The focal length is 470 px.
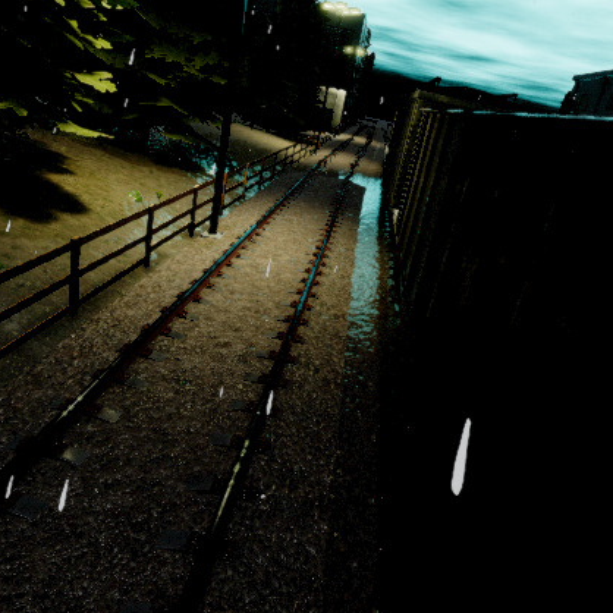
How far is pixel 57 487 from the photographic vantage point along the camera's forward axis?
16.7 ft

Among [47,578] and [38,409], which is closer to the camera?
[47,578]

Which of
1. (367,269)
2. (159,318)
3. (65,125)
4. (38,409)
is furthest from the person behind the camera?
(367,269)

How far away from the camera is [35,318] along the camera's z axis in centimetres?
767

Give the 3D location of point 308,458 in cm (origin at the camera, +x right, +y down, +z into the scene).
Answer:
(5, 185, 605)

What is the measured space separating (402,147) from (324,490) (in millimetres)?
11430

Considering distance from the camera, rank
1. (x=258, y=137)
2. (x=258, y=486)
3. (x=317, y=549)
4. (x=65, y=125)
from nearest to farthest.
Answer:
(x=317, y=549), (x=258, y=486), (x=65, y=125), (x=258, y=137)

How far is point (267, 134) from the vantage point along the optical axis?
3724cm

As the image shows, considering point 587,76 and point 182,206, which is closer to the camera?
point 182,206

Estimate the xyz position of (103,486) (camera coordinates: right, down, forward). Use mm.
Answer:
(-2047, 1798, 5195)

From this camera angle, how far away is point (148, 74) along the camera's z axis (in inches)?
624

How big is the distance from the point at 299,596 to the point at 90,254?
7.78 metres

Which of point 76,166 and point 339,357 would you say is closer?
point 339,357

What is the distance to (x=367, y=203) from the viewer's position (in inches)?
835

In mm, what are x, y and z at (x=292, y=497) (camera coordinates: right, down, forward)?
(-132, 2081, 5456)

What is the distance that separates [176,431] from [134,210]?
27.3 ft

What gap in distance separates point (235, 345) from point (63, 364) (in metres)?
2.45

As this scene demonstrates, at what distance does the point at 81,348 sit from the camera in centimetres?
735

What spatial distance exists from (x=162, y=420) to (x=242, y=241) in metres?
7.06

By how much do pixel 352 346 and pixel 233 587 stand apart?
16.2 feet

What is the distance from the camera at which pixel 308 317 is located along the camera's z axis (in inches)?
369

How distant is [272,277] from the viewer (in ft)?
35.9

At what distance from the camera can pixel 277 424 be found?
21.1 feet
